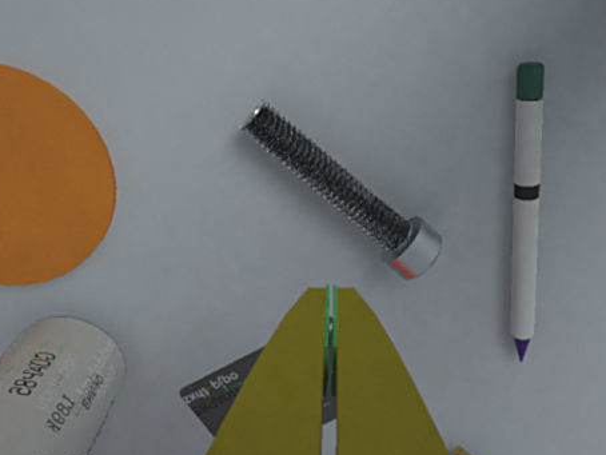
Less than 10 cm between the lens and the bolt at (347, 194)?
no

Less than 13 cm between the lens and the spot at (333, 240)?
no

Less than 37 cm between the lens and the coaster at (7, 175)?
yes

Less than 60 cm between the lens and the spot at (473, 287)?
yes

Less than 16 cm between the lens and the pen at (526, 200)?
no

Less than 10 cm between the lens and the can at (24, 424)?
no

